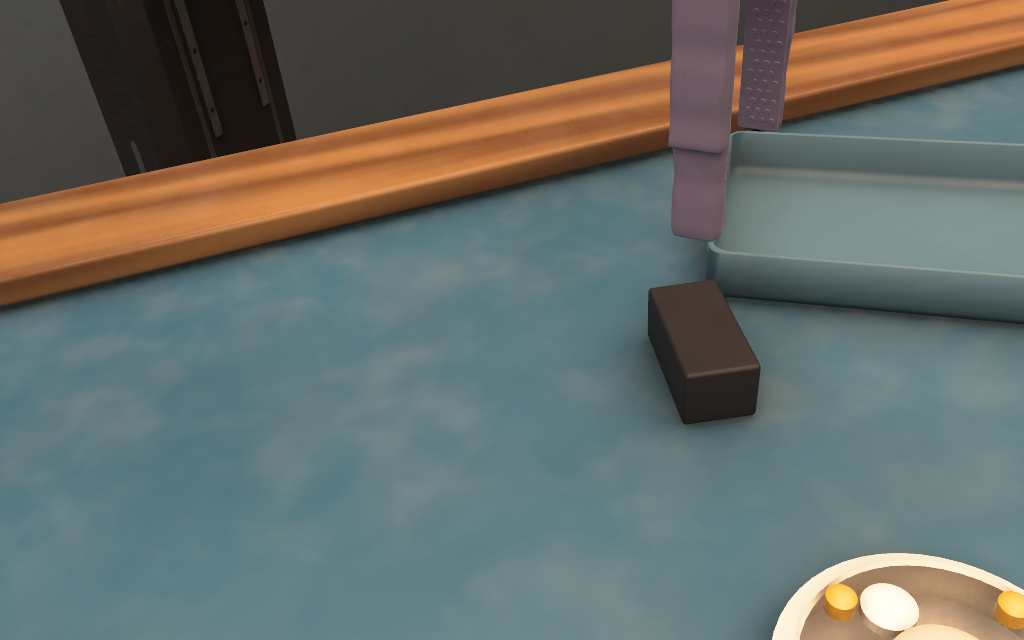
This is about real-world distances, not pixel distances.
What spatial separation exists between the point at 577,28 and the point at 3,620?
6.216ft

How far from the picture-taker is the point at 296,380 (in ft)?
1.494

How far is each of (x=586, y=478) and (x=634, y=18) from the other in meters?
1.870

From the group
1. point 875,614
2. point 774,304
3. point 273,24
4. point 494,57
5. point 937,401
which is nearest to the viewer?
point 875,614

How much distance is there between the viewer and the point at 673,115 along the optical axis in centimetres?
29.8

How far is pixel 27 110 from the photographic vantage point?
69.75 inches

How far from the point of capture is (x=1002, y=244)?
495 mm

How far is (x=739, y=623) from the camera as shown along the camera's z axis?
1.076 feet

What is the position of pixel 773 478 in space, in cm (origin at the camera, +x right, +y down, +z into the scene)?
(11.0, 6.6, 38.0)

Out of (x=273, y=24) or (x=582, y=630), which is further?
(x=273, y=24)

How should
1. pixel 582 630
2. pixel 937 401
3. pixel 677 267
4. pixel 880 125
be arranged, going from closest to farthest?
pixel 582 630 → pixel 937 401 → pixel 677 267 → pixel 880 125

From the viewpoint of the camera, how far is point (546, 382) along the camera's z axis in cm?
43.9

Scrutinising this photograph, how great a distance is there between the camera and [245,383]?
45.7cm

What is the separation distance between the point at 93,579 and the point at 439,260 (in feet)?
0.822

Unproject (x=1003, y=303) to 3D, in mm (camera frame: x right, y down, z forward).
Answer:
(237, -8, 438)

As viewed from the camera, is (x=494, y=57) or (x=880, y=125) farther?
(x=494, y=57)

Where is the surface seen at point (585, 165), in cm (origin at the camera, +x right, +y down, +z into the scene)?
(4.8, -10.1, 59.6)

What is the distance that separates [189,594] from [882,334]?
1.109 feet

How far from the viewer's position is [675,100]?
0.966 ft

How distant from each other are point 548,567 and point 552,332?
0.147 m

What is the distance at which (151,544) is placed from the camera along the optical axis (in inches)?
14.90

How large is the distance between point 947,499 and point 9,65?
1.844 metres
